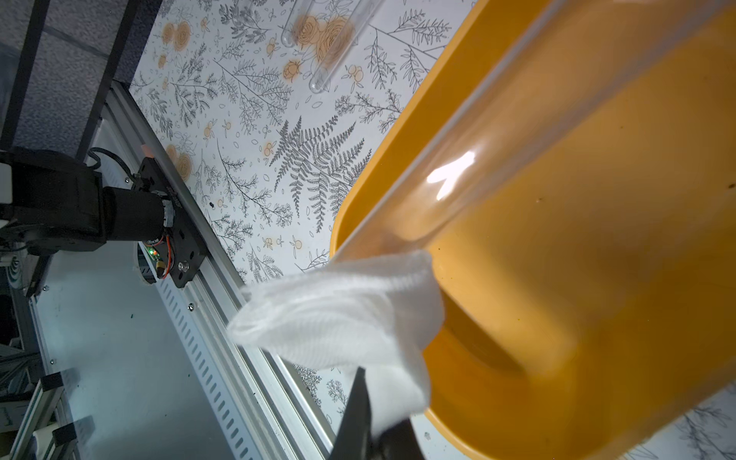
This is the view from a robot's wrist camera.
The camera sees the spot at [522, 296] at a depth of 17.2 cm.
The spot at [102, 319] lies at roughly 44.8 cm from the camera.
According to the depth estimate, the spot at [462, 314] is 18.8 cm from the camera.
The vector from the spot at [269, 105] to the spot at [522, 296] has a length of 29.7 cm.
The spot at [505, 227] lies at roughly 17.7 cm from the camera.
